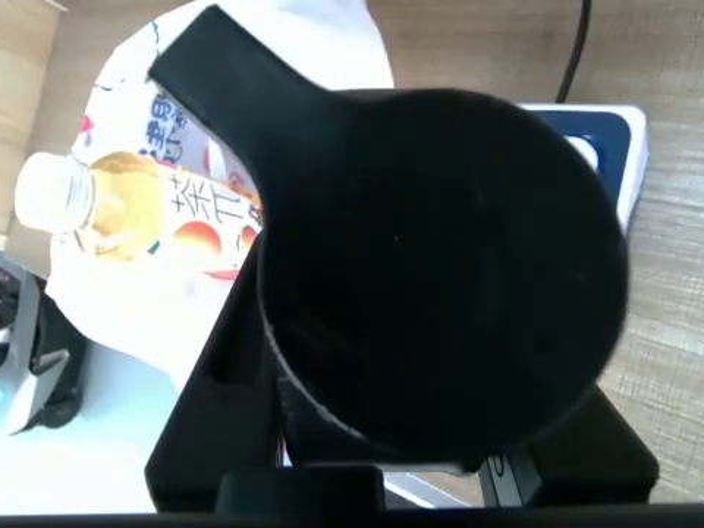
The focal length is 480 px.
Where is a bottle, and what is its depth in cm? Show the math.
Location: (138, 210)
Opposite edges: (129, 261), (146, 157)
Size in the image = √((146 − 129)² + (261 − 157)²) = 105 px
Physical size ≈ 6.1 cm
Distance from the camera = focal length × physical size ÷ size in the image = 480 × 6.1 ÷ 105 = 27.9 cm
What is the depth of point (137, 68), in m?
0.40
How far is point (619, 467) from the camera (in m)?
0.07
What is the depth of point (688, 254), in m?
0.23
